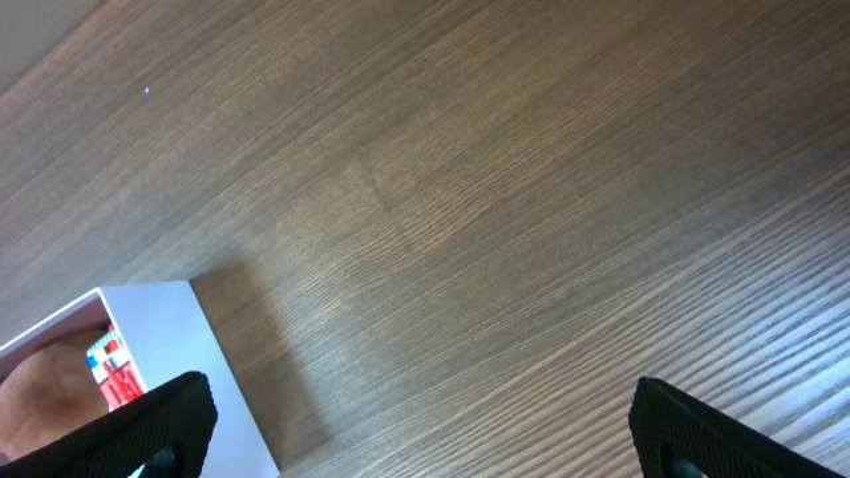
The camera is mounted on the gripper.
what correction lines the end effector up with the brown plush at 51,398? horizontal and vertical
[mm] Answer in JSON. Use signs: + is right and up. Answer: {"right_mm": -279, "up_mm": -172}
